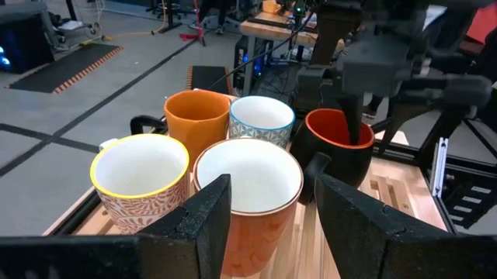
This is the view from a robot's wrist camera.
If someone slid the patterned mug near (x=138, y=170) farther out on the gripper's same side, would it move left or right as seen by the camera?
left
If detections are sorted by top-left-origin y in ascending order, which comes first, the orange mug near (x=196, y=108) or the patterned mug near (x=138, y=170)?
the orange mug
Scanning this photo from bottom to top, which do you reach first, the patterned mug near (x=138, y=170) or the orange mug near (x=196, y=108)?
the patterned mug
With pixel x increasing to the right, is the image centre's x minus the patterned mug near (x=138, y=170)'s x-coordinate positive or negative?
positive
